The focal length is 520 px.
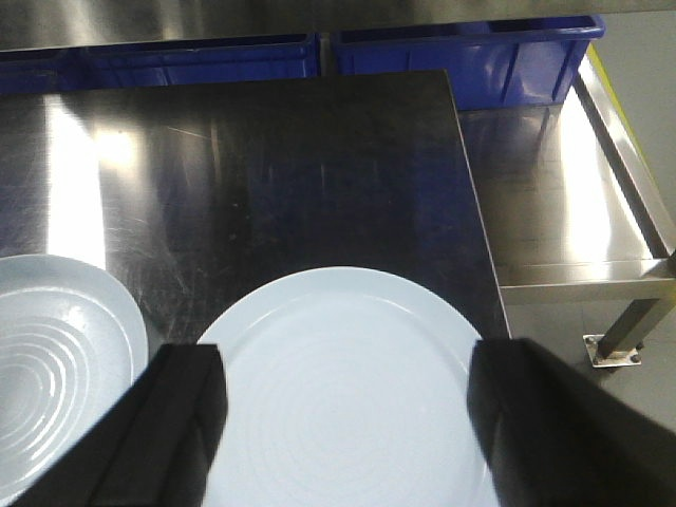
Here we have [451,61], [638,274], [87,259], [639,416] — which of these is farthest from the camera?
[451,61]

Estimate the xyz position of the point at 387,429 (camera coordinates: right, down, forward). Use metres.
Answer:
(0.027, 0.104, 0.286)

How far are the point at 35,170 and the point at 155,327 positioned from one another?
0.19 metres

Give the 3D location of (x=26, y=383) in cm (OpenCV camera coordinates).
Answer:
(-18.4, 8.7, 31.4)

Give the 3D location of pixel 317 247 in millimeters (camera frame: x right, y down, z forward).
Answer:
(-14, 7, 366)

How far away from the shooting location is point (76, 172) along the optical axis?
0.42m

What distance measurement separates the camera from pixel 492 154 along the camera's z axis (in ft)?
3.31

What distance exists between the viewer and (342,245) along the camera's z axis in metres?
0.37

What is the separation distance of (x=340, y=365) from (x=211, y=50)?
29.61 inches

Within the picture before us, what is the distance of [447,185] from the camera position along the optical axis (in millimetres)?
394

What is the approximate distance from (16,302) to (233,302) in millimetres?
144

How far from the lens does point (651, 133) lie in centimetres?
148.6

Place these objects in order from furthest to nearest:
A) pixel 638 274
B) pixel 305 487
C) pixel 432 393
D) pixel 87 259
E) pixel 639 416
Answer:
pixel 638 274 > pixel 87 259 > pixel 432 393 > pixel 305 487 > pixel 639 416

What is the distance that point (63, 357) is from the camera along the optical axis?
32.4 centimetres

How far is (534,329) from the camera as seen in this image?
1.15m

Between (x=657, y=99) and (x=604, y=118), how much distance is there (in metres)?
0.73

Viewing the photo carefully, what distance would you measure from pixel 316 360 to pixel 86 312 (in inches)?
6.12

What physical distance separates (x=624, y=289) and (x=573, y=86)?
0.51m

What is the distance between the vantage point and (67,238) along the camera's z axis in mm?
381

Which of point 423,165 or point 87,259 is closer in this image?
point 87,259

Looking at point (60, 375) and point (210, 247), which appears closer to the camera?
point (60, 375)

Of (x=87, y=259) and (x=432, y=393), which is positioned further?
(x=87, y=259)

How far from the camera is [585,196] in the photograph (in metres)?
0.92
